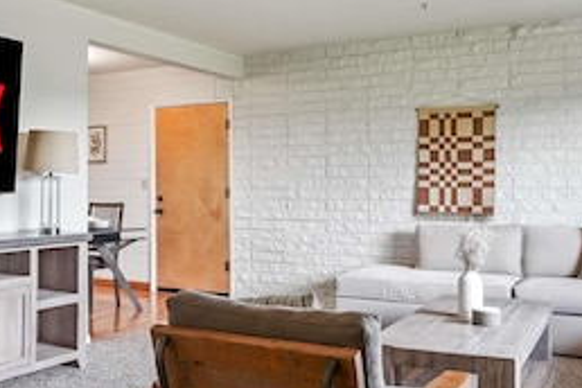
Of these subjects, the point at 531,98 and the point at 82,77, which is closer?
the point at 82,77

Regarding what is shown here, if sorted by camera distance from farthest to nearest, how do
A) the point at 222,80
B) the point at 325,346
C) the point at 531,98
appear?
1. the point at 222,80
2. the point at 531,98
3. the point at 325,346

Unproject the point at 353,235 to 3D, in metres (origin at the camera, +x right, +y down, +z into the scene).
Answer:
(0.50, 0.36, 6.15)

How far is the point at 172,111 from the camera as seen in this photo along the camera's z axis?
7.04m

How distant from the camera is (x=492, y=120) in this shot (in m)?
5.71

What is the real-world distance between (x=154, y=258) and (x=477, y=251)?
413cm

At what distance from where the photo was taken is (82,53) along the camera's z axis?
4.59m

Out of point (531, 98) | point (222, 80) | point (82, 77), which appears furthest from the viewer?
point (222, 80)

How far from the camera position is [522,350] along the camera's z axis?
3.05m

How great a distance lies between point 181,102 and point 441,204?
8.83 ft

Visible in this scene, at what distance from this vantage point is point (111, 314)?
5.70 metres

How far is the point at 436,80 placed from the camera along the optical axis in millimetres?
5880

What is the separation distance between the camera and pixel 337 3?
4.77 m

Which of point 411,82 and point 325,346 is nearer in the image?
point 325,346

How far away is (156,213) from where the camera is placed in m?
7.12

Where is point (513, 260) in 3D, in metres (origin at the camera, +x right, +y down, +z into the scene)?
(1.55, 0.48, 5.33)

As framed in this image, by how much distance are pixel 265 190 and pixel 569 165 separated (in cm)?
246

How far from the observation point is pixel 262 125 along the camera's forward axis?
652 centimetres

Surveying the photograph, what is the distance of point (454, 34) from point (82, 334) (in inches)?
145

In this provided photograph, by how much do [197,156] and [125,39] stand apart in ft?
6.88

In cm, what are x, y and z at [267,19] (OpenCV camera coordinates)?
(-19, -125, 515)

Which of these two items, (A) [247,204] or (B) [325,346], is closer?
(B) [325,346]

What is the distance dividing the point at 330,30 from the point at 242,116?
135 centimetres
